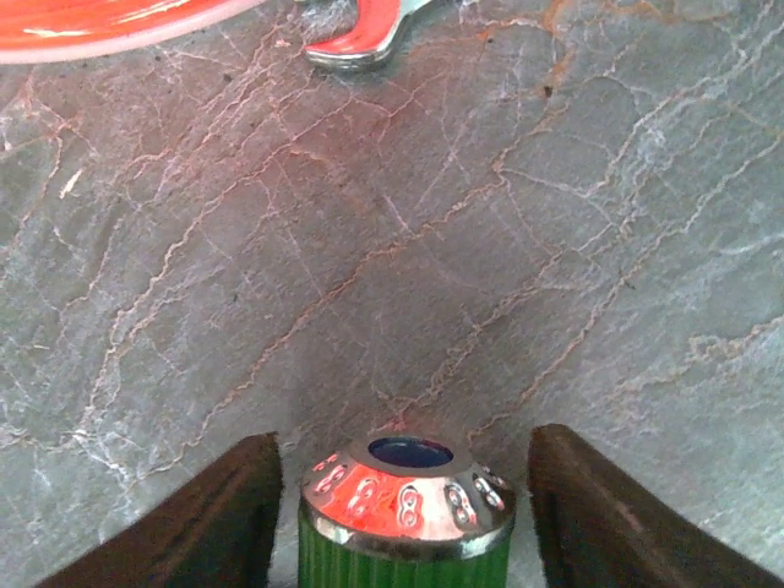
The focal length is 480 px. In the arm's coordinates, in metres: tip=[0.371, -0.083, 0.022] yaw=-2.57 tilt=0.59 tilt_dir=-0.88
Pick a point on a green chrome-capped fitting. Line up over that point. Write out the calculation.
Green chrome-capped fitting: pixel (401, 511)
Spot straight below the gripper: (393, 456)
Offset right in the image ≈ 0.004 m
Offset up in the image ≈ -0.004 m
Image right, in the arm's axes = (cos(yaw), sin(yaw)) = (cos(-2.57), sin(-2.57)) = (-0.841, -0.541)
Image up, in the arm's axes = (-sin(yaw), cos(yaw)) = (0.541, -0.841)
Move = offset right * image right + offset up * image up = 0.004 * (-0.841, -0.541) + (-0.004) * (0.541, -0.841) = (-0.006, 0.001) m
New position = tip + move = (0.371, -0.083) + (-0.006, 0.001) = (0.365, -0.082) m
Distance to move = sqrt((-0.006)^2 + 0.001^2) = 0.006 m
Lined up before the move (within 0.02 m)? 0.006 < 0.02, so yes
